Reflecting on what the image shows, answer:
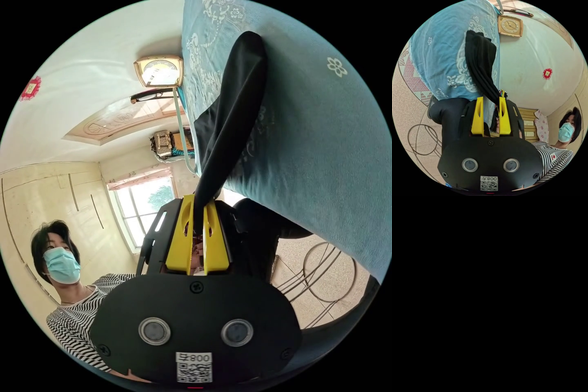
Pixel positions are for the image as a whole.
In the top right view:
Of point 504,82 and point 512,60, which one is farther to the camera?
point 504,82

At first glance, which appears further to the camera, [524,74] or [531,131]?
[531,131]

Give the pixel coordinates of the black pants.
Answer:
[480, 61]

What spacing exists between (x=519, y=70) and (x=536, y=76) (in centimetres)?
74.8

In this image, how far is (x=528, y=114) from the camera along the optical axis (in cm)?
304.4

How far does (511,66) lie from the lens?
1700 mm

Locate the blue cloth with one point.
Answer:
[441,51]

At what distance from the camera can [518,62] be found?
1.520m

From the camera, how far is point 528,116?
2997 mm

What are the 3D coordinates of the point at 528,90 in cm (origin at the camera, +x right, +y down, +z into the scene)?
(167.0, -45.0, 220.2)

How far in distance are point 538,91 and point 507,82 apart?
1498 millimetres

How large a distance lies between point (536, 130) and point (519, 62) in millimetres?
3545

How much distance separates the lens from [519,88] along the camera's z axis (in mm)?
2295

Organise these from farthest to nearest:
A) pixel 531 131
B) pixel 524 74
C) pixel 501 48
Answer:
pixel 531 131
pixel 524 74
pixel 501 48

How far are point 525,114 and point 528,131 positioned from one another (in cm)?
104.0

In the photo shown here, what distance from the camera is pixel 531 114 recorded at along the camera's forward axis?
3.027 m

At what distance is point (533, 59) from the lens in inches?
49.04

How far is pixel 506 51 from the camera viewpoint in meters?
1.356

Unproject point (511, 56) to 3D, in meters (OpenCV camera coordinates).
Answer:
(0.646, -1.355, 1.445)
